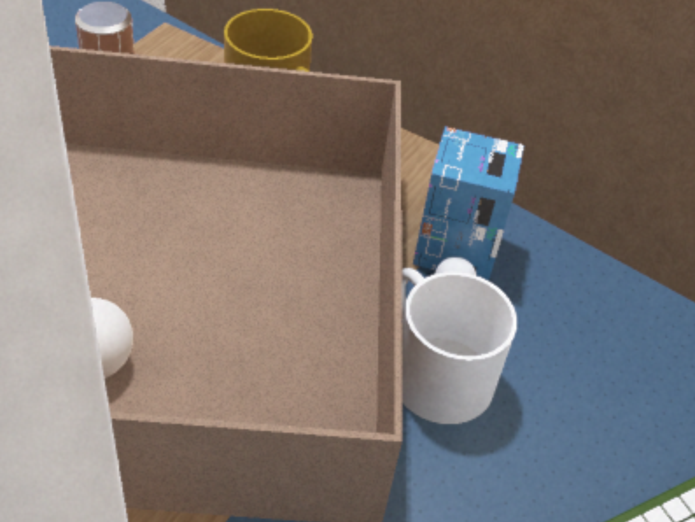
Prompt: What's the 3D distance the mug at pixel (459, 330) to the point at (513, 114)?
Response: 41.1cm.

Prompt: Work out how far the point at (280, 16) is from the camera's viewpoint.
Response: 99.3cm.

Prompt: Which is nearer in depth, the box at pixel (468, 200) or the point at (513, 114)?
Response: The box at pixel (468, 200).

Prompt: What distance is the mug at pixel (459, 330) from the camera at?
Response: 84.2cm.

